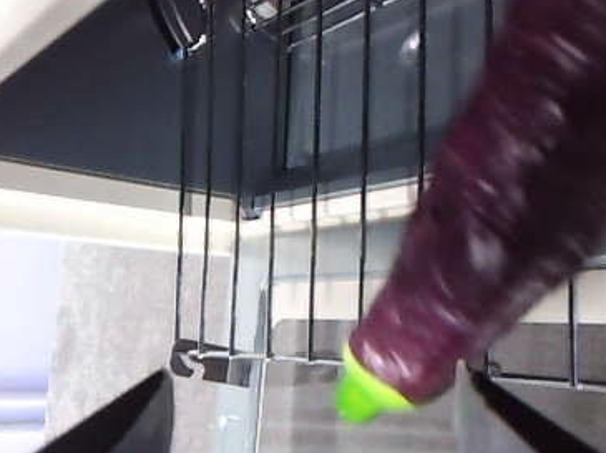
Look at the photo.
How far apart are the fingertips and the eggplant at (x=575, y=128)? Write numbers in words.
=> Six centimetres
